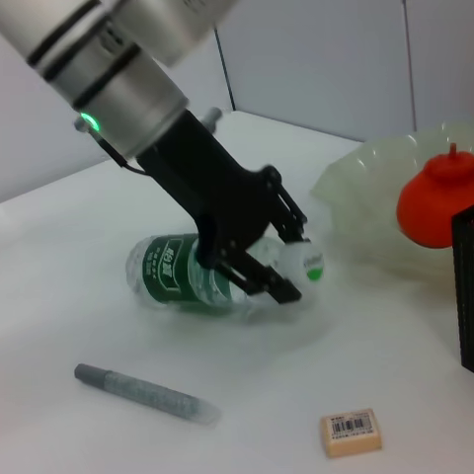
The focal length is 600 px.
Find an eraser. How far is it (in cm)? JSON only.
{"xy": [351, 434], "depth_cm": 34.6}
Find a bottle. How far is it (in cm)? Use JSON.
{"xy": [164, 272], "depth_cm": 47.9}
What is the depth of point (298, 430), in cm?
37.1
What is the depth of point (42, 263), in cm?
65.6
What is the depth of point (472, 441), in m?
0.337
